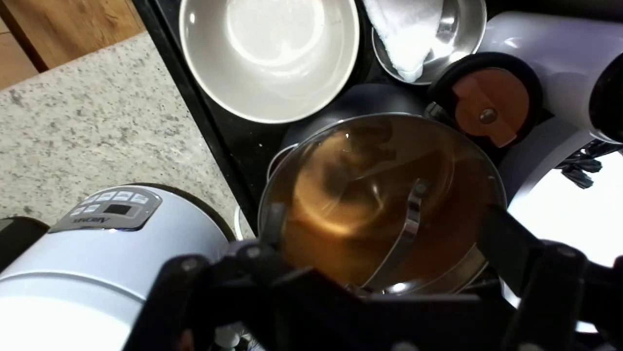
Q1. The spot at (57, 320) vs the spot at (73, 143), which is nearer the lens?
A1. spot at (57, 320)

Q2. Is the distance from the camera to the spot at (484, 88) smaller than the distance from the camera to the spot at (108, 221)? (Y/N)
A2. Y.

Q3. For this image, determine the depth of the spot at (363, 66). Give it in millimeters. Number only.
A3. 392

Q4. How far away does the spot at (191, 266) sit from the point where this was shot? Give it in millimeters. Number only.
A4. 105

